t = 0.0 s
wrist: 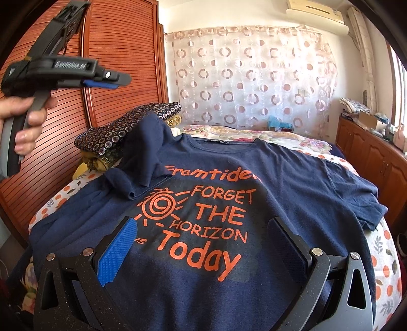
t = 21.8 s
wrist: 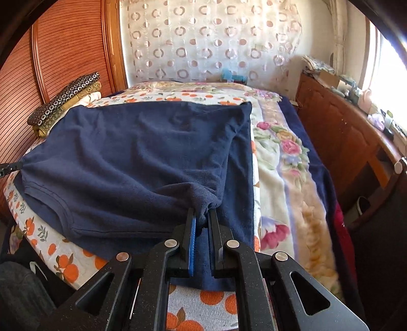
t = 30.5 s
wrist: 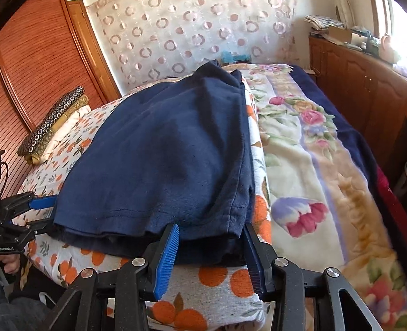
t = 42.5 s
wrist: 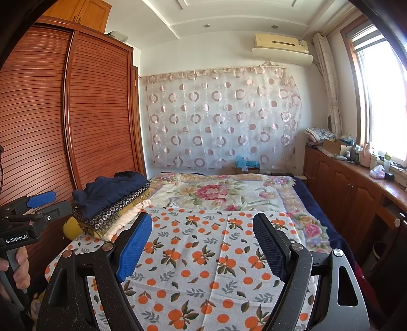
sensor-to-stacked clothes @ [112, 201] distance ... 0.46 m
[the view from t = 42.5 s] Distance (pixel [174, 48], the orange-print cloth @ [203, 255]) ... 2.65 m
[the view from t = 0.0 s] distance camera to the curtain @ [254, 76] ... 1.62 m
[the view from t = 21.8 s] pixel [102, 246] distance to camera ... 0.14 m
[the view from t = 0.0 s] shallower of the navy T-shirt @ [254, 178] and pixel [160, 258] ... Pixel [160, 258]
